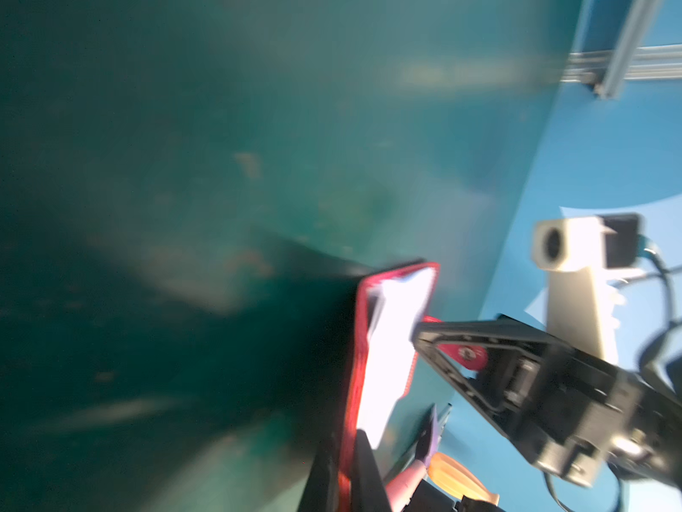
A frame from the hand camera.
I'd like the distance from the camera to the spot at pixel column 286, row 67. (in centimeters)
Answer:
6.7 cm
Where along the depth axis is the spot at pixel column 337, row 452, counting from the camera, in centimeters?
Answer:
8.3 cm
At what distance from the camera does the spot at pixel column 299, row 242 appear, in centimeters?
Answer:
8.8 cm
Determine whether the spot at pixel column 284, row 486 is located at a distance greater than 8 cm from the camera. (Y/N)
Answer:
Y
